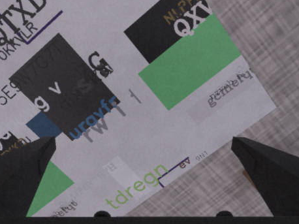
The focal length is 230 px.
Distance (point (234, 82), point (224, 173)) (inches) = 2.9
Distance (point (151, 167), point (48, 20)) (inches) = 4.9
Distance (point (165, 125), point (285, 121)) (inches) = 3.5
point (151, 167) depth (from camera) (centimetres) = 17.7
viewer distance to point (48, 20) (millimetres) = 131
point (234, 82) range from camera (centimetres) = 16.2
